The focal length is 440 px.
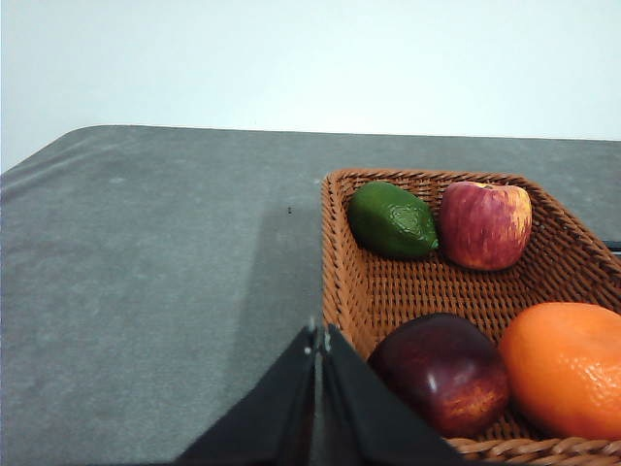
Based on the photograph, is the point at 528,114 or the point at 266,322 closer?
the point at 266,322

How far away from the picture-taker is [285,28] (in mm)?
633

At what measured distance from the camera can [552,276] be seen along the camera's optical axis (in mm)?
334

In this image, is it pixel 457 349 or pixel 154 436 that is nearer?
pixel 457 349

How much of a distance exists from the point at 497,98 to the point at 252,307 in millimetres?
556

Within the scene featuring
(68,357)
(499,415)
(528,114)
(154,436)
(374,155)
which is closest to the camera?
(499,415)

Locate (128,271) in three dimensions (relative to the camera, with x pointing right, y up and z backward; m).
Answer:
(-0.160, -0.032, -0.365)

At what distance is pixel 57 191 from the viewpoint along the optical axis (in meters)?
0.49

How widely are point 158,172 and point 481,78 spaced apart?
492mm

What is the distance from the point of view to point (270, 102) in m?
0.68

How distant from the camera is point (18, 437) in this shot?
23.1cm

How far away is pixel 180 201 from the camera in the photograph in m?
0.48

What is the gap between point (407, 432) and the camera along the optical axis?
2.97 inches

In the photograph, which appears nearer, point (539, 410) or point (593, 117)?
point (539, 410)

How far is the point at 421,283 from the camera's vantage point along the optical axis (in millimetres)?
352

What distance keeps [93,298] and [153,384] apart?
0.10 m

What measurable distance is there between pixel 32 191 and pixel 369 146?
0.44 m

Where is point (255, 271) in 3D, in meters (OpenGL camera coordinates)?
(-0.057, -0.033, -0.372)

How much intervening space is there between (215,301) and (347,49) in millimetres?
465

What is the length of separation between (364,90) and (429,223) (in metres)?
0.39

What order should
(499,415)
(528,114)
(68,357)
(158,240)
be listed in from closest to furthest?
(499,415), (68,357), (158,240), (528,114)

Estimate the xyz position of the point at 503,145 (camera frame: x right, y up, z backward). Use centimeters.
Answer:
(28.4, 13.7, -69.8)

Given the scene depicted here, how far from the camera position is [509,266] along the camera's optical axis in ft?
1.15
